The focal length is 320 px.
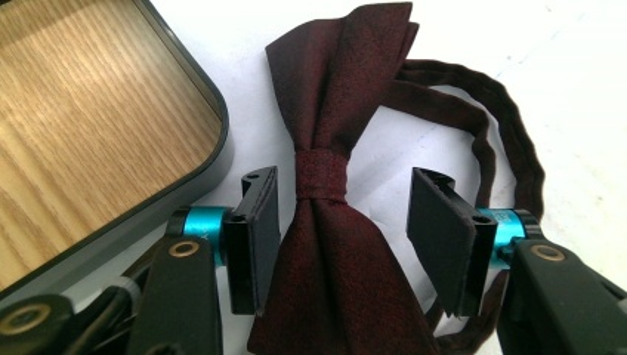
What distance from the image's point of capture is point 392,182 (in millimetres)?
130

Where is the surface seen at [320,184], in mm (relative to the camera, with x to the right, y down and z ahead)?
(2, 2, 100)

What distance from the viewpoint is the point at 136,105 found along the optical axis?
11.2 cm

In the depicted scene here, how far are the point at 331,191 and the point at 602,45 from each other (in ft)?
0.538

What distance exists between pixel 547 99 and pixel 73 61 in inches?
7.74

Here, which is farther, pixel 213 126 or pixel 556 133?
pixel 556 133

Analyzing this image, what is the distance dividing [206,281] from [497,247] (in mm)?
62

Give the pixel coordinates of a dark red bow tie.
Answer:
(333, 184)

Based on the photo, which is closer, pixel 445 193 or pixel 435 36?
pixel 445 193

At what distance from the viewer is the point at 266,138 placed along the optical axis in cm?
12.7

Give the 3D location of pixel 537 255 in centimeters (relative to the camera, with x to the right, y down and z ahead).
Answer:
(4.4, 1.5, 6.2)

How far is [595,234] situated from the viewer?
137mm

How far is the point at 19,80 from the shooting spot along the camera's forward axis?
0.109 m

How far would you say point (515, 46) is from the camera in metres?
0.151

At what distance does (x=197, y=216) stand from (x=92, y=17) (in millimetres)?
96

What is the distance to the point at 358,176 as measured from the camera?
0.128 meters

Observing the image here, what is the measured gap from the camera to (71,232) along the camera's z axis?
102 millimetres

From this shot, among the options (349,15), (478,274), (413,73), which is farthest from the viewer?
(413,73)

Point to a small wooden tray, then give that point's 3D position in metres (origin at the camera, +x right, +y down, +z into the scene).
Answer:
(80, 124), at (-0.079, -0.018, 0.108)
